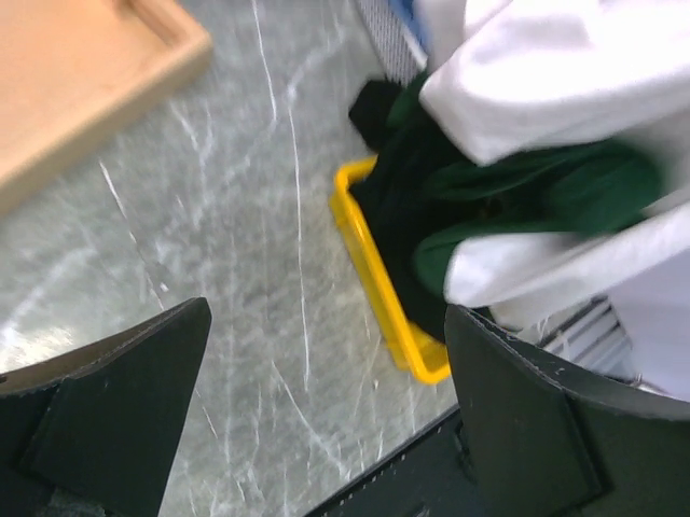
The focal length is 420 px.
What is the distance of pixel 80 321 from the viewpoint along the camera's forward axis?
360 mm

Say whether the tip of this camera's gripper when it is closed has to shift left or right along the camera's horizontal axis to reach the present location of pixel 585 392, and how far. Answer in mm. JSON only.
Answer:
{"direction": "right", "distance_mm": 49}

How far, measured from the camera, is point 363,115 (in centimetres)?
53.7

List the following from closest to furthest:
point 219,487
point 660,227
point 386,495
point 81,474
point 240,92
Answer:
point 81,474 < point 660,227 < point 219,487 < point 386,495 < point 240,92

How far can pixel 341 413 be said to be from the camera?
44.5 centimetres

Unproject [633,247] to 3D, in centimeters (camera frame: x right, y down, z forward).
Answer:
(20.3, -1.0, 29.3)

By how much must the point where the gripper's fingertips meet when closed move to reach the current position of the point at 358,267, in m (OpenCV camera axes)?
(0.023, -0.010, 0.338)

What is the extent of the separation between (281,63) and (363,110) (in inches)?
4.60

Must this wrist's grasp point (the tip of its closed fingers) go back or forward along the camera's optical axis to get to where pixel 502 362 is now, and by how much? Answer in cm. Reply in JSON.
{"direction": "back", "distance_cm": 5.3}

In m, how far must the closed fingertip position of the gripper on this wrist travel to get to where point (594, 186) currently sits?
0.25

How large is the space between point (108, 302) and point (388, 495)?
340 millimetres

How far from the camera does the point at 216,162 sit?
451 mm

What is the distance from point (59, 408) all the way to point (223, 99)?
1.510ft

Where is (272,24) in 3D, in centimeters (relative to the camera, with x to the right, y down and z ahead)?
(-9.0, -30.0, 53.0)

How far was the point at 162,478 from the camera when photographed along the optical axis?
113 millimetres

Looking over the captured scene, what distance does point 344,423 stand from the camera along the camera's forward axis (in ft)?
1.45

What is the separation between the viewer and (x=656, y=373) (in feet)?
2.20

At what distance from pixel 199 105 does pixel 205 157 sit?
6.3 cm

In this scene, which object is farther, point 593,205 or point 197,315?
point 593,205

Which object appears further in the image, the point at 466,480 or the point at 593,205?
the point at 466,480

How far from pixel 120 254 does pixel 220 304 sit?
102 mm

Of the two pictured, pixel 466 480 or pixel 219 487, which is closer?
pixel 219 487

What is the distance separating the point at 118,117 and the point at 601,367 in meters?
0.73

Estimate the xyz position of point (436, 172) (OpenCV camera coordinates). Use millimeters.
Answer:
(93, -89, 424)

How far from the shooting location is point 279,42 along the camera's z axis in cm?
52.8

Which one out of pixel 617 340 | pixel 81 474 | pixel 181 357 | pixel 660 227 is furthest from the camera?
pixel 617 340

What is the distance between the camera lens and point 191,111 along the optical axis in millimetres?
453
